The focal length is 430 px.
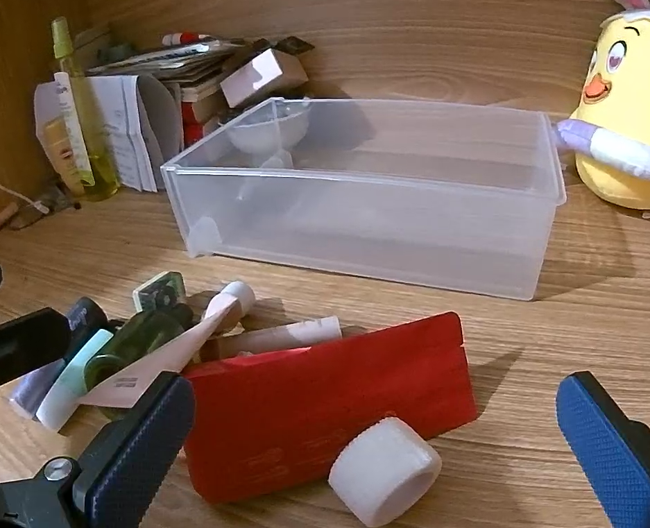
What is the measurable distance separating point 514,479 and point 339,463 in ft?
0.257

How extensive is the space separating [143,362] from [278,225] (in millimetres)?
146

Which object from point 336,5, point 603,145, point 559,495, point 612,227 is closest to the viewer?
point 559,495

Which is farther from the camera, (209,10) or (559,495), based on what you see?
(209,10)

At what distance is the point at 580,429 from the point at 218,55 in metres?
0.457

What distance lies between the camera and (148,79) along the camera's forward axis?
0.379 meters

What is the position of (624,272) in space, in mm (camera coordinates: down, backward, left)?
(7, -246, -207)

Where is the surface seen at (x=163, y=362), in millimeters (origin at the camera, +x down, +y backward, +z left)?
(38, -154, 63)

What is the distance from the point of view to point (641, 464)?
0.192ft

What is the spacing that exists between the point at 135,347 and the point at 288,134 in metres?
0.281

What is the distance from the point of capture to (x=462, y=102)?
42.7 centimetres

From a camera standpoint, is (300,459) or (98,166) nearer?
(300,459)

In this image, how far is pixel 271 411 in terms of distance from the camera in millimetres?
159

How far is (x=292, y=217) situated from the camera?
0.269 m

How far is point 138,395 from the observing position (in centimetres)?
13.3

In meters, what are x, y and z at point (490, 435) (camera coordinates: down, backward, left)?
(0.079, -0.175, -0.074)

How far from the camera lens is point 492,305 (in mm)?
243

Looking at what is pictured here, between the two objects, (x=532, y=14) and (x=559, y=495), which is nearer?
(x=559, y=495)

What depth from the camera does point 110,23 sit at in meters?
0.511

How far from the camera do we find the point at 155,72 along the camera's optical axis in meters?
0.377

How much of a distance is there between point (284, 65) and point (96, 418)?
37.5cm

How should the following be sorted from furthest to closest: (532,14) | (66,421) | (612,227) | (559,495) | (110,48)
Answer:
(110,48), (532,14), (612,227), (66,421), (559,495)

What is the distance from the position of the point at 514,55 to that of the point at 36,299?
1.685 ft
